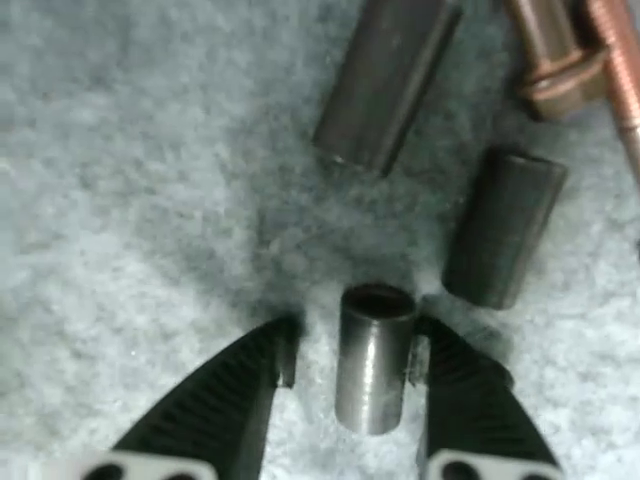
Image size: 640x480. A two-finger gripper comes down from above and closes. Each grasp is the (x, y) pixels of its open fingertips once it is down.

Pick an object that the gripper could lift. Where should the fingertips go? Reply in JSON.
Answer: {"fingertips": [[420, 210], [566, 239]]}

